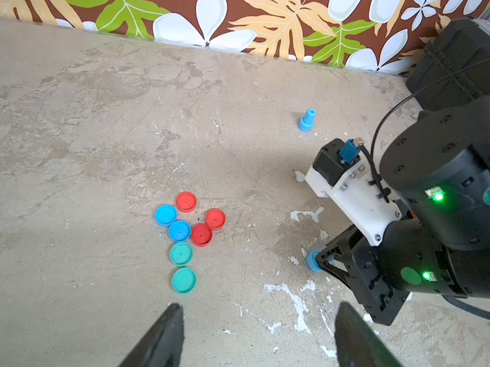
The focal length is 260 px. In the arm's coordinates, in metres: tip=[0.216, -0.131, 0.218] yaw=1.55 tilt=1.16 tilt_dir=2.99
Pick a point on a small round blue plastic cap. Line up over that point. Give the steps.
Small round blue plastic cap: at (165, 214)
Where the gripper would land: (205, 362)
Gap right in the picture ~ -0.069 m
Gap up in the picture ~ 0.144 m
Picture right, in the arm's axes = (cos(yaw), sin(yaw)) = (cos(1.55), sin(1.55)) = (0.021, 1.000)
Picture up, in the arm's axes = (-sin(yaw), cos(yaw)) = (-1.000, 0.021)
Move = gap right * picture right + gap up * picture up = -0.069 * (0.021, 1.000) + 0.144 * (-1.000, 0.021) = (-0.145, -0.066) m
New position = tip + move = (0.216, -0.131) + (-0.145, -0.066) = (0.071, -0.197) m
Distance to move = sqrt((-0.145)**2 + (-0.066)**2) = 0.159 m
Already lined up (within 0.02 m)? 0.159 >= 0.02, so no
